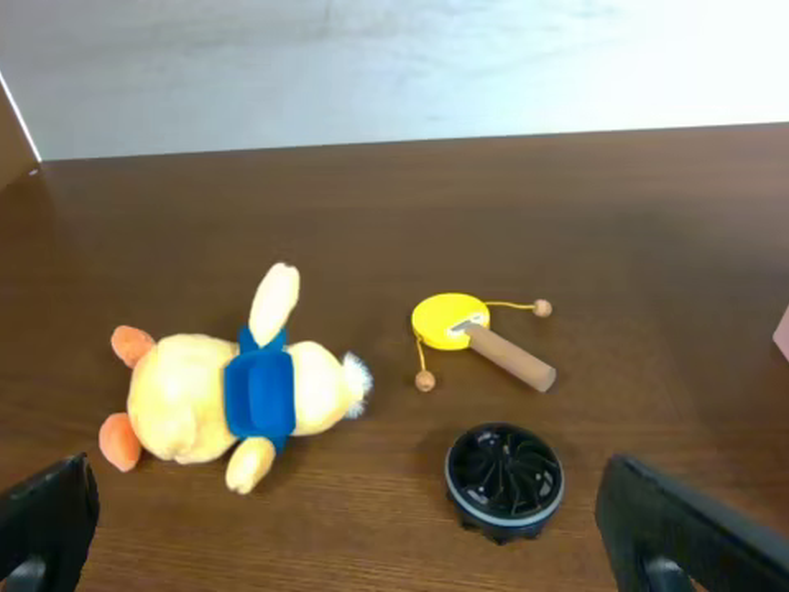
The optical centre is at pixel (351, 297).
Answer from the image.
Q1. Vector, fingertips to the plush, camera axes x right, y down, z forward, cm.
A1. -5.0, 1.3, 16.6

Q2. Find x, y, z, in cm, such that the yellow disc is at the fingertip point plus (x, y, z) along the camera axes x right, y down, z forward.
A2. 6.2, -2.6, 25.3

